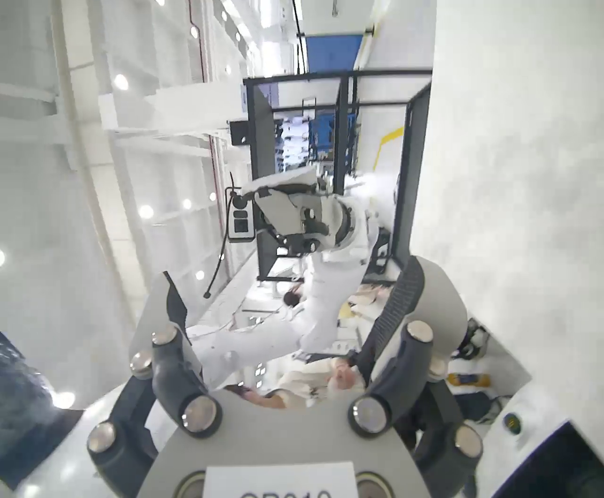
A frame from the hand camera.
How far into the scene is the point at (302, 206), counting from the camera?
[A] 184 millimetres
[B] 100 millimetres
[A] 184 millimetres
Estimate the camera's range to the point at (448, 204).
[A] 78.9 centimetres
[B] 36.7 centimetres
[B] 36.7 centimetres
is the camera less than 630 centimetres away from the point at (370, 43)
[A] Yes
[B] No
[A] Yes
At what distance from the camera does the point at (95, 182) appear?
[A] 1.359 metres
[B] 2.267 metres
[B] 2.267 metres
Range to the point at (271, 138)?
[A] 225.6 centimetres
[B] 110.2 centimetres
[B] 110.2 centimetres
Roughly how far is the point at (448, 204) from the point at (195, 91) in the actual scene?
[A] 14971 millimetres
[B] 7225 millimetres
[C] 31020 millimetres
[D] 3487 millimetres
[D] 3487 millimetres
